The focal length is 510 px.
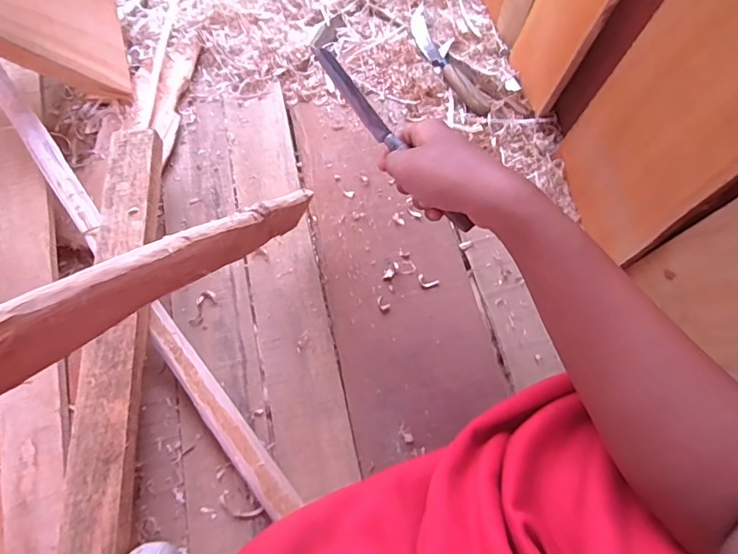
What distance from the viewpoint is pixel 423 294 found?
0.616 metres

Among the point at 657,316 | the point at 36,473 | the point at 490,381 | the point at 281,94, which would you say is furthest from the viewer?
the point at 281,94

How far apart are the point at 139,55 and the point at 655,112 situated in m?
0.662

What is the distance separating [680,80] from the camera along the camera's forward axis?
44.1cm

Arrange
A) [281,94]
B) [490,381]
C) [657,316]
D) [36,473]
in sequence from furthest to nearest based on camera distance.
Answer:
[281,94], [490,381], [36,473], [657,316]

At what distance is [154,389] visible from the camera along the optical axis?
0.571 m

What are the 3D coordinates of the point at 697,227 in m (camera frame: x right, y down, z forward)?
(0.302, -0.048, 0.470)

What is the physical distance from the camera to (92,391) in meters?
0.489

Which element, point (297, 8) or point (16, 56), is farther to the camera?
point (297, 8)

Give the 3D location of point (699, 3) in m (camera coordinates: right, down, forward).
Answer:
(0.271, -0.225, 0.395)

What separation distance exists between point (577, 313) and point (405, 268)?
28.9 cm

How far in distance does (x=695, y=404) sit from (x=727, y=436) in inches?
0.84

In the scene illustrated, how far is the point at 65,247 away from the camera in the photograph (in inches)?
23.56

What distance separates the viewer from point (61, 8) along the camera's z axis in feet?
1.908

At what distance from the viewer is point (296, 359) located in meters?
0.583

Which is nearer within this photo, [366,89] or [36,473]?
[36,473]

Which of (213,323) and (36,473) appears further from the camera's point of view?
(213,323)

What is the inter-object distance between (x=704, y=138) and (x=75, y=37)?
70.6 centimetres

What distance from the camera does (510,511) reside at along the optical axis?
1.236 ft

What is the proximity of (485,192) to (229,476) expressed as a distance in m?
0.397

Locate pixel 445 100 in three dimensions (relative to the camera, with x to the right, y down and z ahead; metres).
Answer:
(0.107, -0.249, 0.687)

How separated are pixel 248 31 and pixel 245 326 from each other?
1.398 ft

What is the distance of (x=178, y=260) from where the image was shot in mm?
242
